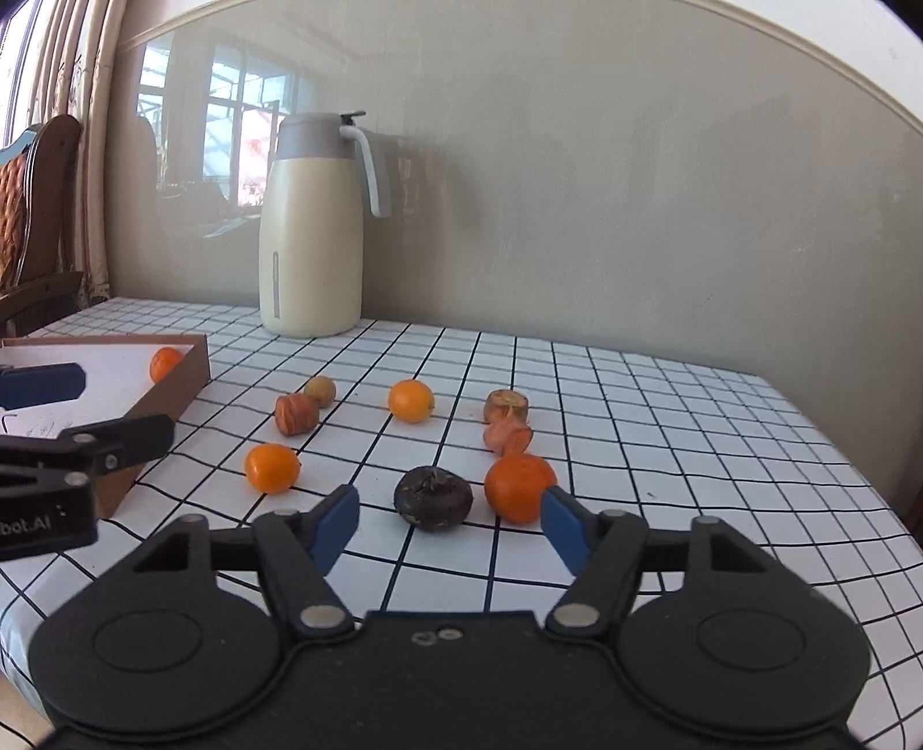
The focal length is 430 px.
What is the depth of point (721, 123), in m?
0.41
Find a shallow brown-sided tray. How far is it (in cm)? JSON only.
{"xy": [191, 370], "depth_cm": 32.4}
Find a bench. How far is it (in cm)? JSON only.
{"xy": [664, 416], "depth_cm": 38.2}
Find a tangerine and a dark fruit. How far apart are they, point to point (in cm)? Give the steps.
Tangerine: at (520, 486), depth ≈ 22.7 cm
Dark fruit: at (433, 498), depth ≈ 22.4 cm
Gap in the image plane ≈ 4.7 cm
Depth gap = 22.7 - 22.4 = 0.3 cm
Total distance = √(gap in the image plane² + depth gap²) = √(4.7² + 0.3²) = 4.7 cm
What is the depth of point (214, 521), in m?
0.21
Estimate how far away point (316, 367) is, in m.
0.42
